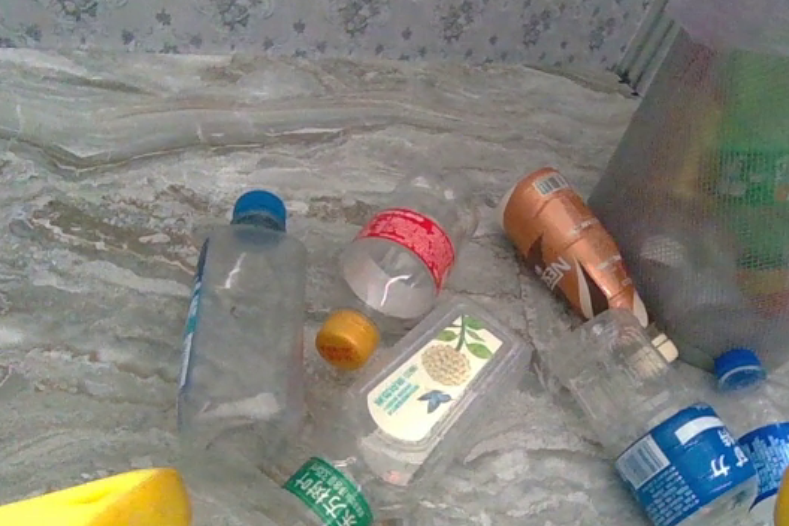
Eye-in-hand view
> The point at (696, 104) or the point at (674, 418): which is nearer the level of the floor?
Of the point at (696, 104) and the point at (674, 418), the point at (674, 418) is lower.
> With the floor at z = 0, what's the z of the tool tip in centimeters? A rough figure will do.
To bring its tips level with the floor, the hand must descend 20 centimeters.
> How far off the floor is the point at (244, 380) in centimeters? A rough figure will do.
Relative to the floor, the height of the point at (244, 380) is 5 centimeters.
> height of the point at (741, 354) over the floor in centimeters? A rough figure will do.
Relative to the floor, the height of the point at (741, 354) is 4 centimeters.
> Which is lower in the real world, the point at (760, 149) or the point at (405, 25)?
Of the point at (760, 149) and the point at (405, 25), the point at (405, 25) is lower.
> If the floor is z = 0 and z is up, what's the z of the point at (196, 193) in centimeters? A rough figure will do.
Measured up from the floor, the point at (196, 193) is at 0 centimeters.
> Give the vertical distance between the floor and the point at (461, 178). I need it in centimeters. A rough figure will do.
Relative to the floor, the height of the point at (461, 178) is 0 centimeters.
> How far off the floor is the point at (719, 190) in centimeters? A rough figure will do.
The point at (719, 190) is 13 centimeters above the floor.
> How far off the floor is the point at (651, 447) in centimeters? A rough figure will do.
Measured up from the floor, the point at (651, 447) is at 5 centimeters.
